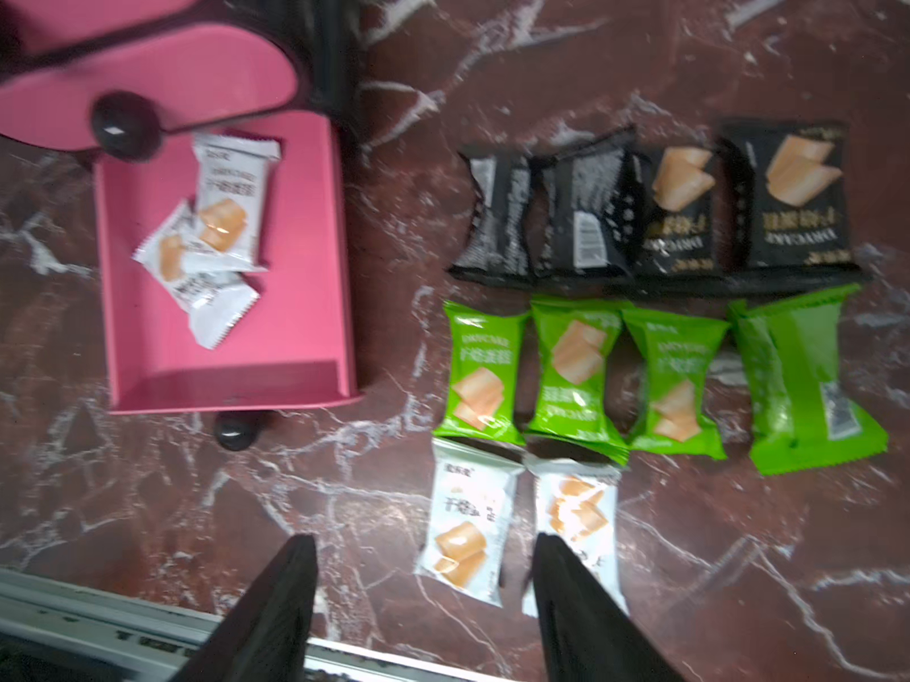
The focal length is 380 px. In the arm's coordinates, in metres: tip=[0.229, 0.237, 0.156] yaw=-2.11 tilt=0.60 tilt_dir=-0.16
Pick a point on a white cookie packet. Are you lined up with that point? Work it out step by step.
White cookie packet: pixel (236, 159)
Spot straight below the gripper: (480, 449)
Offset right in the image: about -0.154 m
Offset up in the image: about 0.168 m
Image right, in the arm's axes = (cos(yaw), sin(yaw)) = (cos(-2.11), sin(-2.11)) = (-0.513, -0.858)
Image up, in the arm's axes = (-sin(yaw), cos(yaw)) = (0.858, -0.513)
Move = offset right * image right + offset up * image up = -0.154 * (-0.513, -0.858) + 0.168 * (0.858, -0.513) = (0.223, 0.046) m
Target = tip + move = (0.229, 0.237) + (0.223, 0.046) = (0.452, 0.283) m
Length of the move = sqrt(0.223^2 + 0.046^2) = 0.228 m
Lined up (within 0.02 m)? 0.228 >= 0.02, so no
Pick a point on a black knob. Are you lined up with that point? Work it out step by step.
Black knob: pixel (126, 129)
Spot straight below the gripper: (480, 449)
Offset right in the image: about -0.159 m
Offset up in the image: about 0.149 m
Image right, in the arm's axes = (cos(yaw), sin(yaw)) = (cos(-2.11), sin(-2.11)) = (-0.513, -0.858)
Image up, in the arm's axes = (-sin(yaw), cos(yaw)) = (0.858, -0.513)
Move = offset right * image right + offset up * image up = -0.159 * (-0.513, -0.858) + 0.149 * (0.858, -0.513) = (0.209, 0.060) m
Target = tip + move = (0.229, 0.237) + (0.209, 0.060) = (0.438, 0.297) m
Length of the move = sqrt(0.209^2 + 0.060^2) = 0.217 m
Lined up (within 0.02 m)? 0.217 >= 0.02, so no
